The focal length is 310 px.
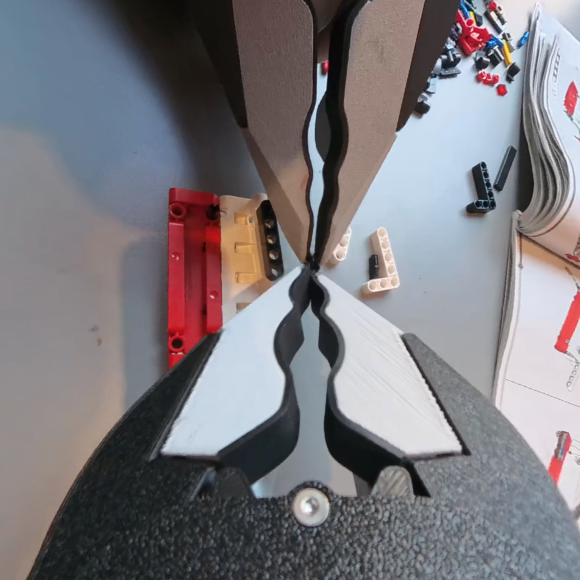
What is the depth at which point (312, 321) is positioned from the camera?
0.581ft

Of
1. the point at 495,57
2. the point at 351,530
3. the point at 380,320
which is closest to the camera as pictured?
the point at 351,530

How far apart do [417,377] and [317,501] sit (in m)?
0.041

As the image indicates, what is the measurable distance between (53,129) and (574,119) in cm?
39.5

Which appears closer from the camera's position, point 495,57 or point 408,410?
point 408,410

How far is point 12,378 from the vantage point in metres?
0.135

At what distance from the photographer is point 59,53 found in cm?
16.9

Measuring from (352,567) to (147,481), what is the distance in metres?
0.039

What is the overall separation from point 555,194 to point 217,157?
9.32 inches

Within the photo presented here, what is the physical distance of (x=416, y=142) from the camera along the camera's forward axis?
232mm

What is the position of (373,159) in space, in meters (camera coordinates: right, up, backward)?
(0.035, 0.052, -0.128)

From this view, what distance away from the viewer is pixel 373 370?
81 mm

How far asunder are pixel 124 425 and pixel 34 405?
0.309ft

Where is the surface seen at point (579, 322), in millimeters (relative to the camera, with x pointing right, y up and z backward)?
(236, -27, -233)

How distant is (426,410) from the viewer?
0.225 ft

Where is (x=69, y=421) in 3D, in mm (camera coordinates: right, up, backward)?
(-90, -55, -136)

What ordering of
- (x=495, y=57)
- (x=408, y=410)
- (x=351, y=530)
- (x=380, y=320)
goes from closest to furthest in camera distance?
(x=351, y=530), (x=408, y=410), (x=380, y=320), (x=495, y=57)

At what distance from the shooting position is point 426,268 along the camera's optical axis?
0.210 m

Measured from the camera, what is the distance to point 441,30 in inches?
4.33

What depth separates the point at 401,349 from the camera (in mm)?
87

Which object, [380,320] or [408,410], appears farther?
[380,320]

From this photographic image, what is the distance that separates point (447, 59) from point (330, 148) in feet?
0.657
